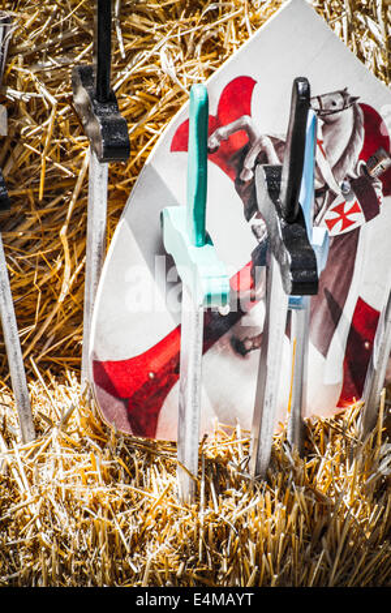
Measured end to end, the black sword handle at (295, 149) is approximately 0.5 ft.
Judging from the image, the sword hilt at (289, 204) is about 0.8 ft long.
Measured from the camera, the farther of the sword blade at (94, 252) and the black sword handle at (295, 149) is the sword blade.
